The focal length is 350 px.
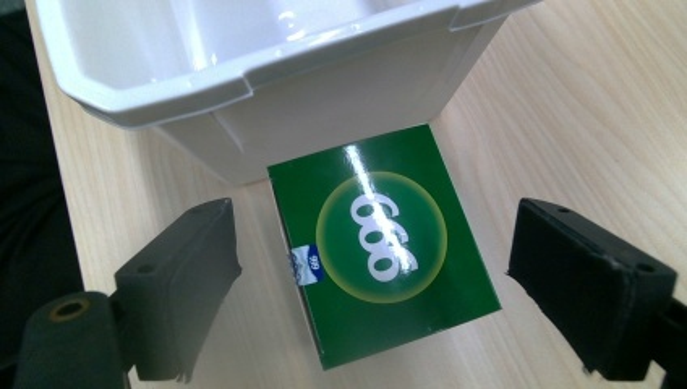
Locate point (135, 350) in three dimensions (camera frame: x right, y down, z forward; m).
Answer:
(-0.039, 0.029, 0.066)

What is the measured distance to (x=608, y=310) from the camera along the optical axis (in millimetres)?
66

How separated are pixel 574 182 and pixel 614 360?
7.99 inches

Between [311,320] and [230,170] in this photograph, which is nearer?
[311,320]

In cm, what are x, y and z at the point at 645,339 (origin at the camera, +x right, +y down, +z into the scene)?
(5.6, 2.7, 6.5)

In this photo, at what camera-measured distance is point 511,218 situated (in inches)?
9.01

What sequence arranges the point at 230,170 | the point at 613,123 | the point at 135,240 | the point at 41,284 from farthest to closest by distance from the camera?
the point at 41,284 → the point at 613,123 → the point at 135,240 → the point at 230,170

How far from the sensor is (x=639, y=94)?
25.3 cm

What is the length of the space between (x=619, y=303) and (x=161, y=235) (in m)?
0.092

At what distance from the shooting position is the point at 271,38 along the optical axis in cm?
25.9

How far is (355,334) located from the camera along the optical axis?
136mm

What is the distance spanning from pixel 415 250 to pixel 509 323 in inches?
4.42

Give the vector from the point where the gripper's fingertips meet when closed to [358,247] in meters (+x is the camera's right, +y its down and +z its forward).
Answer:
(-0.002, 0.015, 0.032)

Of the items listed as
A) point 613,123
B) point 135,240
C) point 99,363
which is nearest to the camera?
point 99,363

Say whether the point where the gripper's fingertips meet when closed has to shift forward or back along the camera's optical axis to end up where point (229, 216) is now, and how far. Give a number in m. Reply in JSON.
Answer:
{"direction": "back", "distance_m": 0.021}

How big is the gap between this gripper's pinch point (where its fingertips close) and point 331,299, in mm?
46

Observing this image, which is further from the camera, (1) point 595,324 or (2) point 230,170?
(2) point 230,170

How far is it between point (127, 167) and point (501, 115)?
25.7cm

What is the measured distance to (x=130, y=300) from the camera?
0.063 m

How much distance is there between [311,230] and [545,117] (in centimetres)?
19.8

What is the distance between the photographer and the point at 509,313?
0.700 feet

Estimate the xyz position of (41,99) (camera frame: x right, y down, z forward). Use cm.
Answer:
(-27.8, -8.7, 32.2)

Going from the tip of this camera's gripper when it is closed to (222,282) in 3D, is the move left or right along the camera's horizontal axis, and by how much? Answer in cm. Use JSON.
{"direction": "left", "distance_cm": 3.9}

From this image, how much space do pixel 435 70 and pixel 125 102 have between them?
0.127 metres

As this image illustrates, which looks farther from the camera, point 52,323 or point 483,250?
point 483,250

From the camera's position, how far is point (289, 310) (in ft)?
0.689

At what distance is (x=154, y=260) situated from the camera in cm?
6.8
